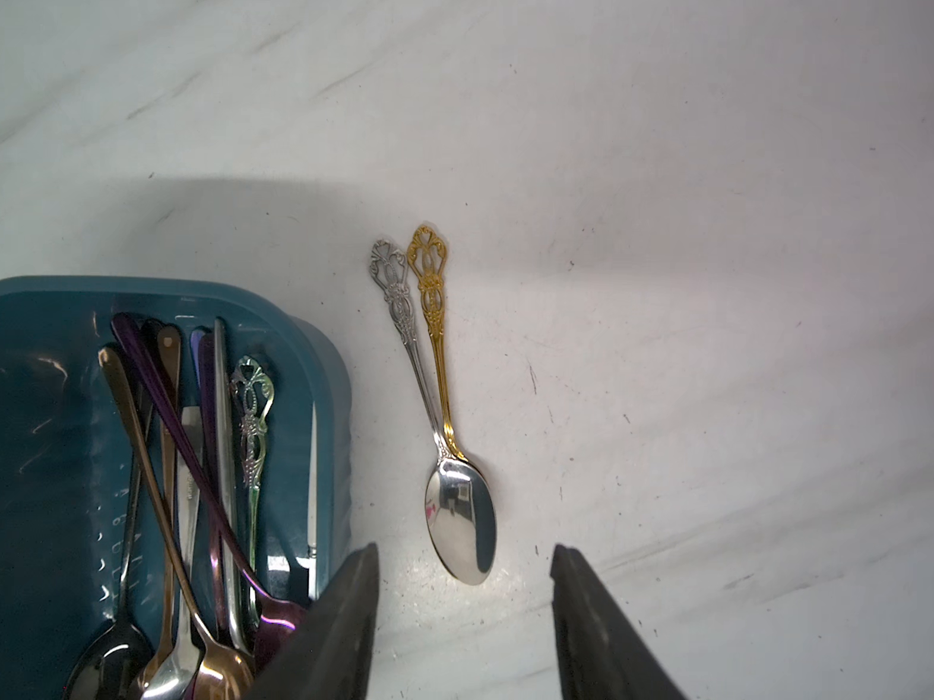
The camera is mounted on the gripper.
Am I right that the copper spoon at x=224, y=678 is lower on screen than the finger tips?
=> yes
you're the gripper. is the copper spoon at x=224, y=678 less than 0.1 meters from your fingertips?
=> no
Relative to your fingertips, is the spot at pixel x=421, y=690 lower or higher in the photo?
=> lower
